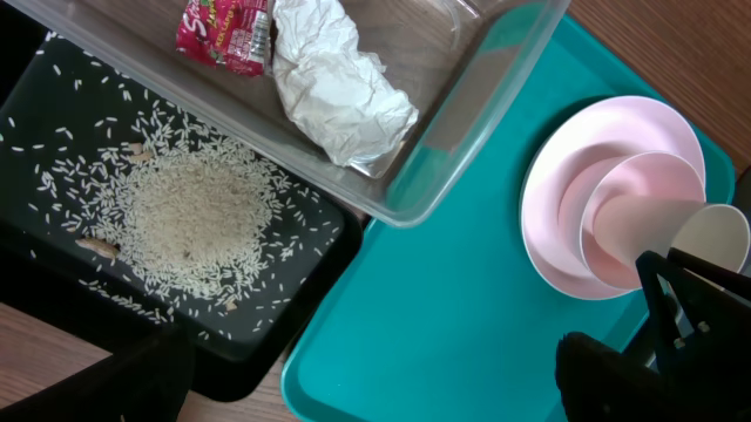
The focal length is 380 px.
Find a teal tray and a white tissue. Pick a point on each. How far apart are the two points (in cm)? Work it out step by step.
Teal tray: at (441, 321), depth: about 35.9 cm
White tissue: at (345, 107), depth: about 25.5 cm
Offset across the image: about 19.2 cm
Depth offset = 35.9 - 25.5 = 10.4 cm
Distance = sqrt(offset across the image^2 + depth offset^2) = sqrt(19.2^2 + 10.4^2) = 21.8 cm
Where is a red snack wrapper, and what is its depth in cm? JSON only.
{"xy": [223, 31], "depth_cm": 25.7}
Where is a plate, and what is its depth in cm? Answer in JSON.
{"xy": [627, 124], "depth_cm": 32.9}
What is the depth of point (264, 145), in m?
0.210
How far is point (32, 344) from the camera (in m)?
0.304
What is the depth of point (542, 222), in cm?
33.7
